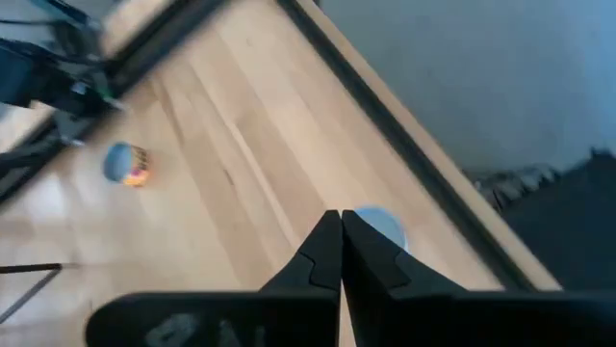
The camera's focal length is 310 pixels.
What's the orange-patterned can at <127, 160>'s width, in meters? 0.072 m
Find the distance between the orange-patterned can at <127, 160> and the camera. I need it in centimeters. 45.1 cm
